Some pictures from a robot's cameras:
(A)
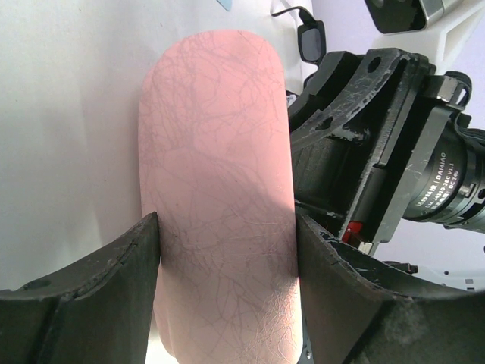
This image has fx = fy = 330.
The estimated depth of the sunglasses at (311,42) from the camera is 54.0cm.
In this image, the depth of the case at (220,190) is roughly 13.2cm.
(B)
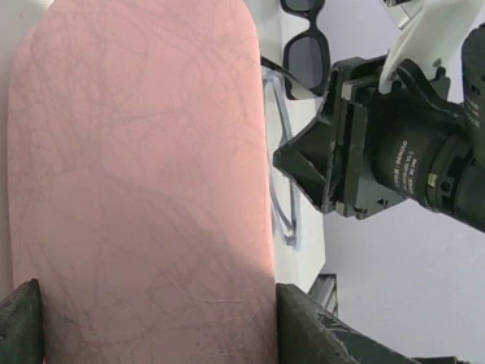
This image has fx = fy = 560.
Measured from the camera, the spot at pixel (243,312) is 12.9cm away.
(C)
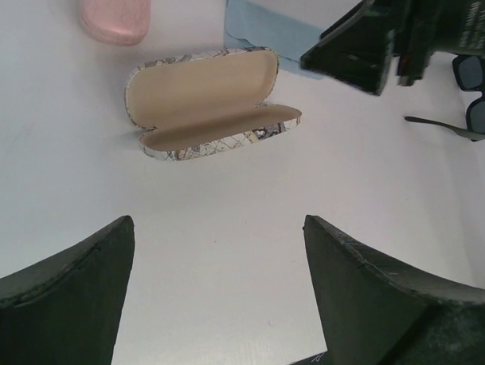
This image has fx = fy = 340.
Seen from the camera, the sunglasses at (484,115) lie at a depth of 53.2cm.
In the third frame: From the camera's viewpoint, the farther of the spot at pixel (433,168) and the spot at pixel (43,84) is the spot at pixel (433,168).
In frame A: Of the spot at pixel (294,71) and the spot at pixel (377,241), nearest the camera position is the spot at pixel (377,241).
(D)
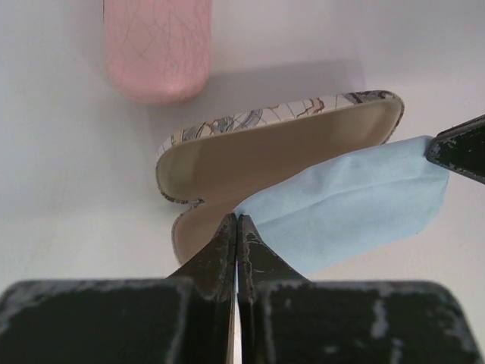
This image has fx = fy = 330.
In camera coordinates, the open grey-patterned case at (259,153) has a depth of 20.8cm.
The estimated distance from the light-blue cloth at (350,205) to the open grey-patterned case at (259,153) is 6.8cm.
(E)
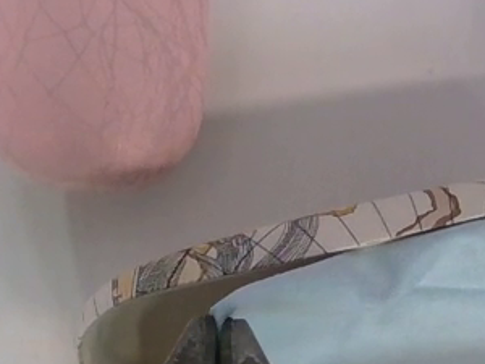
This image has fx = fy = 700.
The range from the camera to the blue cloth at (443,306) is 17.8cm.
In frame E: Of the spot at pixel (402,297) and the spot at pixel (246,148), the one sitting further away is the spot at pixel (246,148).
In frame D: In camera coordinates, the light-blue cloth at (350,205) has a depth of 16.7cm.
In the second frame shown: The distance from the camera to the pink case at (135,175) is 12.9cm.
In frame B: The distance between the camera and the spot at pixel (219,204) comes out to 13.2cm.
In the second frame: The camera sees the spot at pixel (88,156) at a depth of 13.0cm.
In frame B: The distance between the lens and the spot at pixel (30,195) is 13.6cm.
